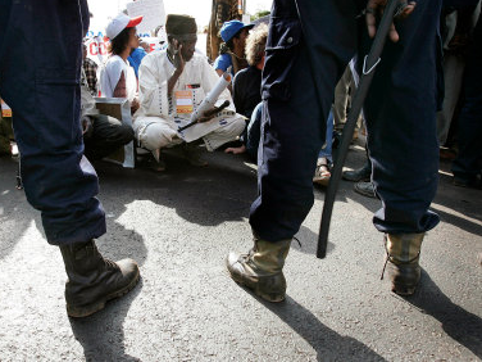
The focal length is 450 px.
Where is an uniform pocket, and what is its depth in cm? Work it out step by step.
Pixel: (280, 58)
Edge pixels: (273, 98), (286, 19)
Size in pixels = sqrt((286 - 273)^2 + (98 - 19)^2) = 80 px
Physical size: about 21.4 cm
Depth = focal length * physical size / size in pixels = 450 * 21.4 / 80 = 120.4 cm
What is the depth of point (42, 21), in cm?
112.1
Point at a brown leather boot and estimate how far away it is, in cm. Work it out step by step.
Pixel: (94, 279)
Edge pixels: (67, 281), (139, 275)
Size in pixels = sqrt((139 - 67)^2 + (281 - 275)^2) = 72 px
Physical size: about 20.6 cm
Depth = focal length * physical size / size in pixels = 450 * 20.6 / 72 = 128.8 cm
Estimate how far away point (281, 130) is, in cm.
124.2
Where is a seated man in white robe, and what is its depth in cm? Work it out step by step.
Pixel: (181, 98)
Edge pixels: (169, 14), (191, 163)
Size in pixels = sqrt((191 - 169)^2 + (163 - 14)^2) = 151 px
Physical size: about 91.2 cm
Depth = focal length * physical size / size in pixels = 450 * 91.2 / 151 = 271.8 cm
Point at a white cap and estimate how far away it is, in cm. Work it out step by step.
Pixel: (121, 25)
Edge pixels: (105, 32), (141, 17)
Size in pixels = sqrt((141 - 105)^2 + (32 - 17)^2) = 39 px
Physical size: about 25.7 cm
Depth = focal length * physical size / size in pixels = 450 * 25.7 / 39 = 296.5 cm
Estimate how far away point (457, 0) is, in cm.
226.5
